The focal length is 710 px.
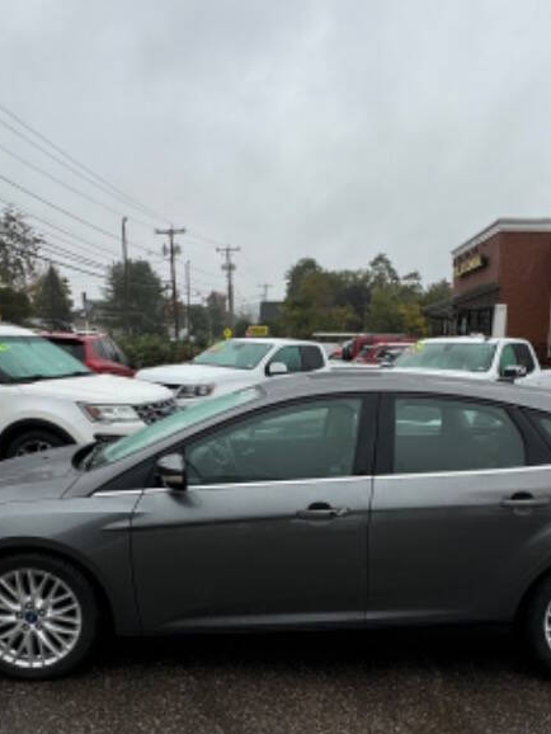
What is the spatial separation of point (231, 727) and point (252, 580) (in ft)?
2.14

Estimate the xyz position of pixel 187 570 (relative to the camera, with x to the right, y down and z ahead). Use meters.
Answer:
(-0.42, 0.97, 3.31)

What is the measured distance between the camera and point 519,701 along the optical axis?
3195mm

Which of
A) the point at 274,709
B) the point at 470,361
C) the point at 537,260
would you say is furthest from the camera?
the point at 537,260

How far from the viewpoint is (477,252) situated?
2956 cm

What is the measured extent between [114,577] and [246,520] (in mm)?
687

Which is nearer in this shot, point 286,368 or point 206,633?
point 206,633

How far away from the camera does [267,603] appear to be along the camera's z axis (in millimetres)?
3333

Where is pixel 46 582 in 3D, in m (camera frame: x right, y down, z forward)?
(-1.11, 1.05, 3.40)

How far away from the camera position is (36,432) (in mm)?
7277

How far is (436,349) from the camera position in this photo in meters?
11.5

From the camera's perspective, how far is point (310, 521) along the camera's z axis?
10.8ft

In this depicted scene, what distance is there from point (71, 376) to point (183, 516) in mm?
5264

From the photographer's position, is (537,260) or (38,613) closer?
(38,613)

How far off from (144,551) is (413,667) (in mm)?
1532

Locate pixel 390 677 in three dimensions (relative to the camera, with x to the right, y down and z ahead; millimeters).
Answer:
(584, 1577, 3436)

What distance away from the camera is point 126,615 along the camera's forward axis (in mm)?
3347

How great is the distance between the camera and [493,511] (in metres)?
3.32

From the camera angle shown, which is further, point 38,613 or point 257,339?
point 257,339

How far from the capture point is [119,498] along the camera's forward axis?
341 centimetres

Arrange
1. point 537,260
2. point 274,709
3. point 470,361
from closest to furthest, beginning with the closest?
point 274,709, point 470,361, point 537,260

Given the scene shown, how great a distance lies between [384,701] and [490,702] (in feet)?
1.68

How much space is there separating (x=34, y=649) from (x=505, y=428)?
2586 millimetres
